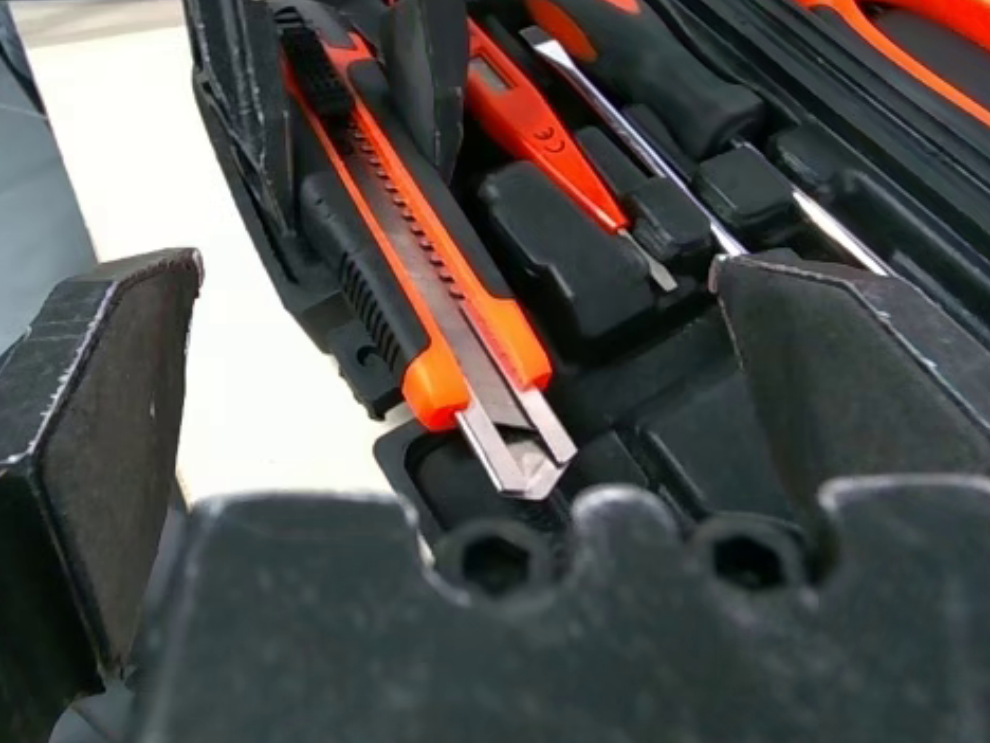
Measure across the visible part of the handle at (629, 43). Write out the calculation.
Actual span ≈ 2.4 cm
Edges: (597, 82), (656, 13)
Apparent span = √((656 - 597)² + (82 - 13)²) = 91 px
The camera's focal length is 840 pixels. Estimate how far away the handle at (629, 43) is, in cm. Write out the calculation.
Depth = focal length · actual span / apparent span = 840 · 2.4 / 91 = 22.2 cm
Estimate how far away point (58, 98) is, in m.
0.265
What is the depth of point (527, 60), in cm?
23.7
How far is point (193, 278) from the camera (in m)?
0.103
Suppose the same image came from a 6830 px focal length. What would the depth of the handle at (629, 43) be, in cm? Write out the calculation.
Depth = focal length · actual span / apparent span = 6830 · 2.4 / 91 = 180.1 cm
